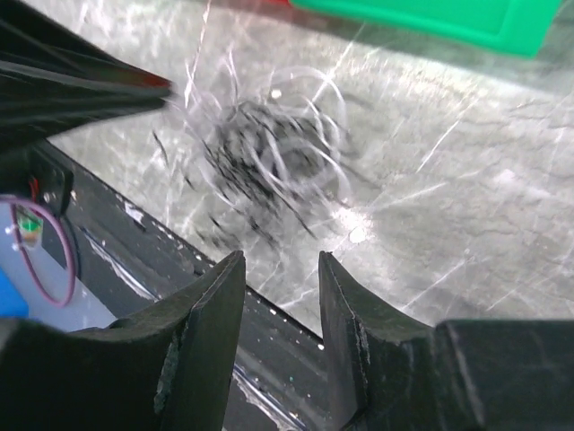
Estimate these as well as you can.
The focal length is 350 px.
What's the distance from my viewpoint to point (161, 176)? 30.5 cm.
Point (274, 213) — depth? 24.0 cm.
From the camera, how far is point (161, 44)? 29.0 cm.
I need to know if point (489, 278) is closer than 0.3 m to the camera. Yes.
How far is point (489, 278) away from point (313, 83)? 14.6 cm.
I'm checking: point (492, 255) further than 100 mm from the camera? Yes.
